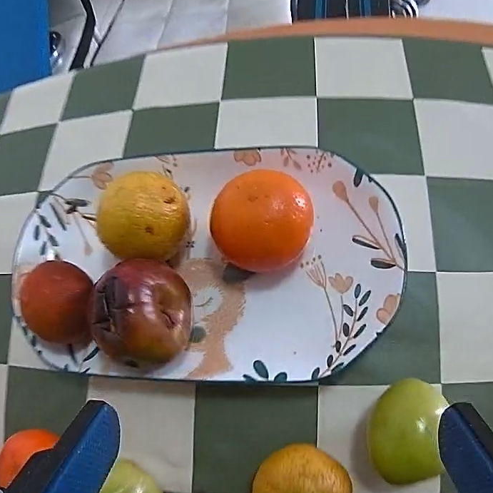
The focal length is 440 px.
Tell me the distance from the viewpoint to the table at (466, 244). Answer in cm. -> 29.2 cm
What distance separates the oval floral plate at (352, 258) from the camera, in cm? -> 28.5 cm
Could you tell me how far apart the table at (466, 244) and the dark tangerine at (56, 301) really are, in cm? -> 27.7 cm
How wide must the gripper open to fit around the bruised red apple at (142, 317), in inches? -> 2.3 in
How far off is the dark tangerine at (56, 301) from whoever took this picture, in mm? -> 248 mm
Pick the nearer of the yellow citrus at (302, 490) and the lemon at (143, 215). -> the yellow citrus
